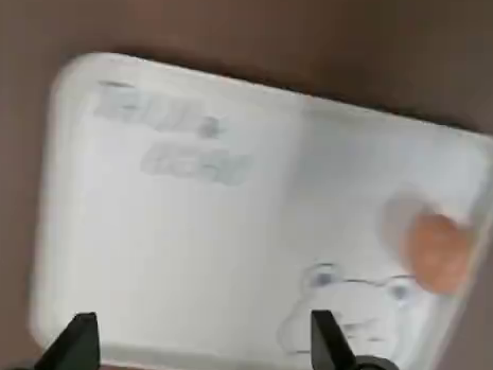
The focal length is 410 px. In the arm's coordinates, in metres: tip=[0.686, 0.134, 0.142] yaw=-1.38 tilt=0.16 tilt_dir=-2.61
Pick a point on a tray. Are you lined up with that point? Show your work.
Tray: pixel (209, 225)
Spot straight below the gripper: (208, 201)
Error right in the image ≈ 0.001 m
Error up in the image ≈ -0.018 m
Image right, in the arm's axes = (cos(yaw), sin(yaw)) = (cos(-1.38), sin(-1.38)) = (0.190, -0.982)
Image up, in the arm's axes = (-sin(yaw), cos(yaw)) = (0.982, 0.190)
Move = error right × image right + error up × image up = 0.001 × (0.190, -0.982) + (-0.018) × (0.982, 0.190) = (-0.017, -0.004) m
Goal = tip + move = (0.686, 0.134) + (-0.017, -0.004) = (0.669, 0.130) m
Distance to move = √((-0.017)² + (-0.004)²) = 0.017 m
Lined up (within 0.02 m)? 0.017 < 0.02, so yes
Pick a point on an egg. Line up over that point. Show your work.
Egg: pixel (436, 249)
Spot straight below the gripper: (208, 201)
Error right in the image ≈ 0.154 m
Error up in the image ≈ -0.031 m
Image right, in the arm's axes = (cos(yaw), sin(yaw)) = (cos(-1.38), sin(-1.38)) = (0.190, -0.982)
Image up, in the arm's axes = (-sin(yaw), cos(yaw)) = (0.982, 0.190)
Move = error right × image right + error up × image up = 0.154 × (0.190, -0.982) + (-0.031) × (0.982, 0.190) = (-0.001, -0.157) m
Goal = tip + move = (0.686, 0.134) + (-0.001, -0.157) = (0.685, -0.023) m
Distance to move = √((-0.001)² + (-0.157)²) = 0.157 m
Lined up already (within 0.02 m)? 0.157 ≥ 0.02, so no
